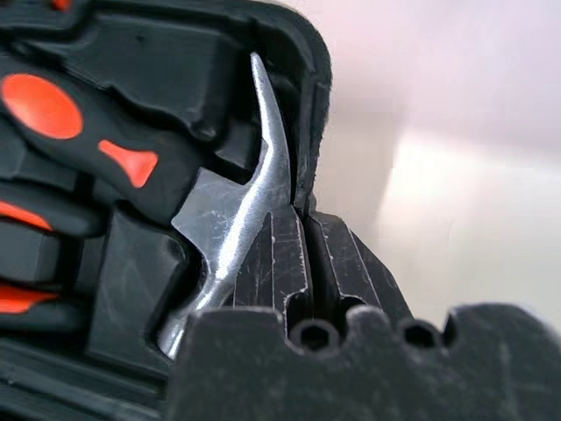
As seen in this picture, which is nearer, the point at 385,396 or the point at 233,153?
the point at 385,396

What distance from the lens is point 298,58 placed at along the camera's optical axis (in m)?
0.105

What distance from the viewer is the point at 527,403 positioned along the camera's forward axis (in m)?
0.043

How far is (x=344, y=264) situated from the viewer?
7.0 cm

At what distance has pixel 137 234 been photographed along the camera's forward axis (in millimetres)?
115

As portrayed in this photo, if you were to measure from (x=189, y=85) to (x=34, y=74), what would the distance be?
0.179 ft

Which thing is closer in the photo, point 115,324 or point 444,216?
point 115,324

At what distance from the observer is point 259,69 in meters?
0.112

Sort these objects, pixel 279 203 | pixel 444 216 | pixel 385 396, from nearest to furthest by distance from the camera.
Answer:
pixel 385 396 < pixel 279 203 < pixel 444 216

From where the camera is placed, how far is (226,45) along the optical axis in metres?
0.115

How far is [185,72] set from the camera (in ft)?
0.377

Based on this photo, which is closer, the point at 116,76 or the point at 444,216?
the point at 116,76

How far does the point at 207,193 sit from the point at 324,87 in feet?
0.162

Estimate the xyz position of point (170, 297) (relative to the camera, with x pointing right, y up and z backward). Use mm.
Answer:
(-35, -29, -114)

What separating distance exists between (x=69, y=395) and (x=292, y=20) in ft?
0.460

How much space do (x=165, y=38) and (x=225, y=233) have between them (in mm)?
70

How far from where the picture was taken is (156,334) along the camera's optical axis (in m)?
0.115

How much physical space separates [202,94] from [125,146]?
31mm

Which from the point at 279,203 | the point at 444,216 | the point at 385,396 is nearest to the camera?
the point at 385,396

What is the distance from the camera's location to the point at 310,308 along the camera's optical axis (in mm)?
64

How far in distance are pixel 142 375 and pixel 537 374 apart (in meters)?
0.108

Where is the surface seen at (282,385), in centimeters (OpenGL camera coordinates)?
(0.1, -2.4, -4.6)

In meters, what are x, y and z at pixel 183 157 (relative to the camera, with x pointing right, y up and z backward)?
(-0.031, 0.017, -0.114)
